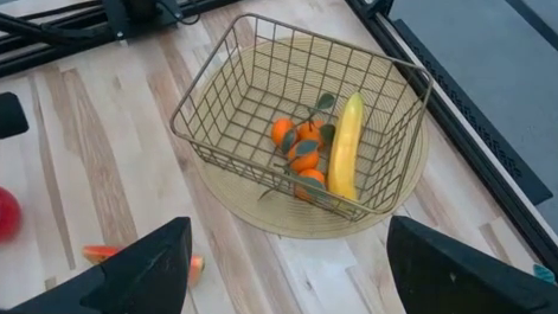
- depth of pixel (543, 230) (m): 0.54
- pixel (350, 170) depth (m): 0.54
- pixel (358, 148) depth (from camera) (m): 0.60
